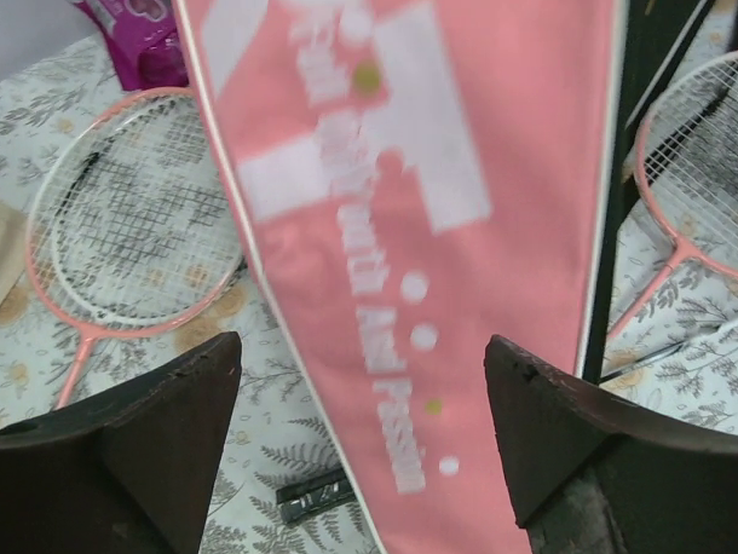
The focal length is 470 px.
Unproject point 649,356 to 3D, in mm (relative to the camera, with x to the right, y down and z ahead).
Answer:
(224, 64, 375)

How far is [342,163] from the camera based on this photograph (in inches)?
8.16

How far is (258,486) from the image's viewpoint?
1.181 feet

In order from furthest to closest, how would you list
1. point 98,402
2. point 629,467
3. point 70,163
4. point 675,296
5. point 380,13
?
point 70,163
point 675,296
point 380,13
point 98,402
point 629,467

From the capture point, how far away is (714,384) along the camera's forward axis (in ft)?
1.207

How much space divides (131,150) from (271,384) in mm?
273

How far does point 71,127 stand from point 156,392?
0.494 m

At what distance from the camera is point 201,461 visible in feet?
0.375

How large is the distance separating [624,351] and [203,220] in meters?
0.379

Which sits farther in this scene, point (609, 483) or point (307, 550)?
point (307, 550)

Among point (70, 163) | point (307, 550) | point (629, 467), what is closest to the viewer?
point (629, 467)

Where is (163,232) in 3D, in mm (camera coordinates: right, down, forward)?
(-188, -40, 430)

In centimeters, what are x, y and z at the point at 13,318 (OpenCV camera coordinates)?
(-31.6, 3.7, 41.2)

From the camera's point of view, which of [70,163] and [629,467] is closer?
[629,467]

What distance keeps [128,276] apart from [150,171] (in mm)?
107

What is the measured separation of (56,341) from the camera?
0.404 metres

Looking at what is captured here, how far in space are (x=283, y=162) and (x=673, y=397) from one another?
1.144 ft

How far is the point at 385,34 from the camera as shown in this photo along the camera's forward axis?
0.185 metres

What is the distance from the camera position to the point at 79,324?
1.256ft

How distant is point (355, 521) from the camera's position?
349 mm

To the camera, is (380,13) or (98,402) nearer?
(98,402)

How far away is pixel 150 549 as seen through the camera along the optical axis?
0.089m

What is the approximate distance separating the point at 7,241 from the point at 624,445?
49.6cm
